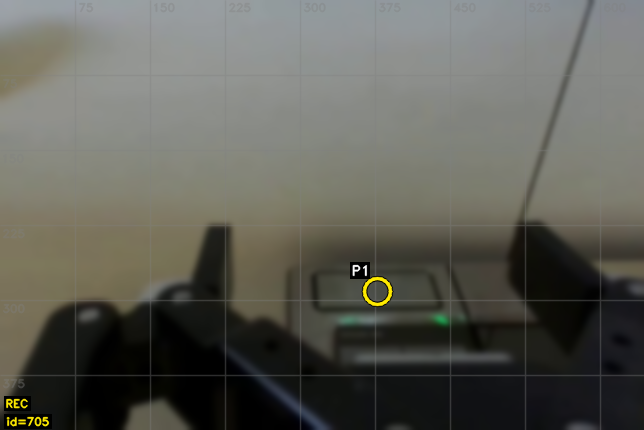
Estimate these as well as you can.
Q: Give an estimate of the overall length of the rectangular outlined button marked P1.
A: Roughly 2.6 in.
